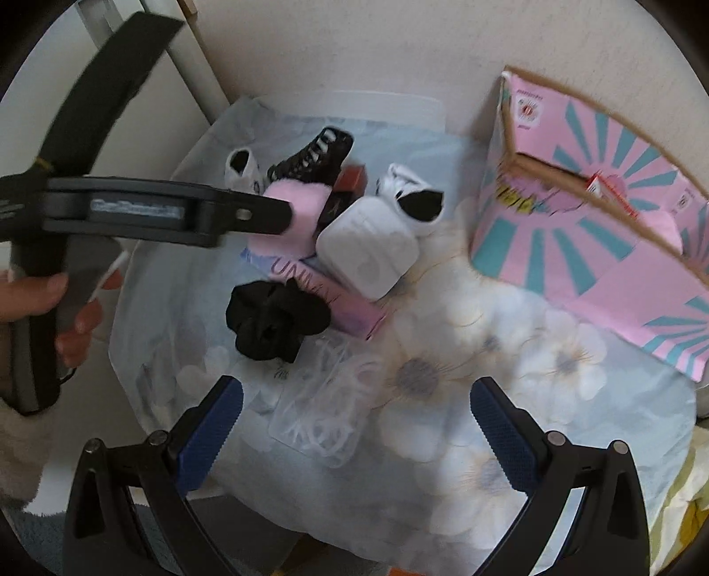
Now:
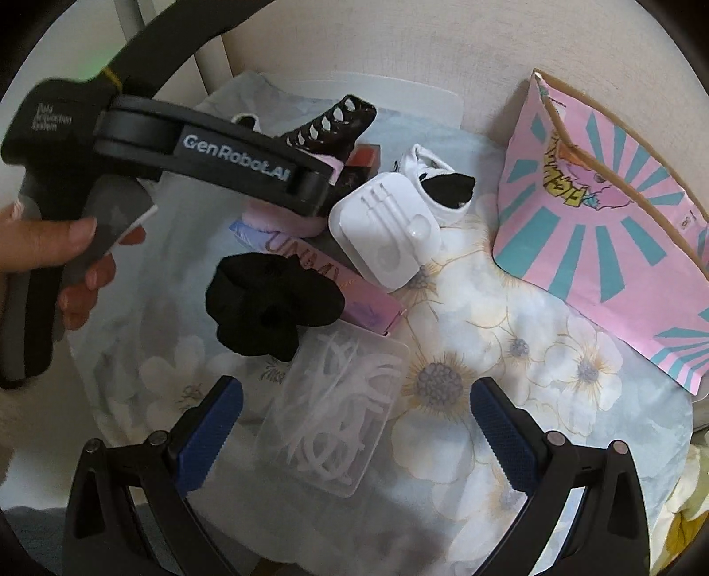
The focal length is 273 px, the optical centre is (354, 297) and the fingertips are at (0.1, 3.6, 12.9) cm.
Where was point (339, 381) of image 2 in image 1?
[331, 378]
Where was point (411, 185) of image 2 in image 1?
[386, 207]
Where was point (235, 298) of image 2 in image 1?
[247, 316]
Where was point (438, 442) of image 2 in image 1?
[417, 427]
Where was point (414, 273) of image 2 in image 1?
[393, 283]
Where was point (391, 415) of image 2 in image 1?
[376, 404]
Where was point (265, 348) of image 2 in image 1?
[273, 354]
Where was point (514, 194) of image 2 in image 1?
[484, 200]
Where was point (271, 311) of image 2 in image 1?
[270, 327]
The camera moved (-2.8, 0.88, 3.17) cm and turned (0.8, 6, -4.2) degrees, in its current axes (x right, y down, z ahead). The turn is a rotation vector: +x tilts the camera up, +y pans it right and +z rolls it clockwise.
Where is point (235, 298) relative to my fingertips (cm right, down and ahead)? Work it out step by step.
In image 1: (247, 316)
Lens distortion: small
Without the rotation = (247, 316) rotated by (-0.8, -6, 4.2) degrees = (211, 311)
Parallax in x = 211 - 235 = -24 px
Pixels from centre = 211 - 354 = -143 px
Depth = (focal length × move right - pixels from centre × move ahead) / parallax = (273 × (-2.8) - (-143) × 3.17) / (-24) = (-764.4 - (-453.31)) / (-24) = -311.09 / (-24) = 13.0 cm
Right of the camera ≈ -6.1 cm
Down from the camera ≈ 0.0 cm
From the fingertips = (right, down, depth) - fingertips = (-6.1, 0.0, 13.0) - (0.1, 3.6, 12.9) = (-6.2, -3.6, 0.1) cm
Would the fingertips close on that exact spot? no
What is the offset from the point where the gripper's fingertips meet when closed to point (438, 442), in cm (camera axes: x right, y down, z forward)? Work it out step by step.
In image 1: (417, 427)
Lens distortion: too large to triangulate
Estimated depth ≈ 12.6 cm
Right of the camera ≈ 4.5 cm
Down from the camera ≈ 7.8 cm
From the fingertips = (right, down, depth) - fingertips = (4.5, 7.8, 12.6) - (0.1, 3.6, 12.9) = (4.4, 4.2, -0.3) cm
Would the fingertips close on that exact spot? no
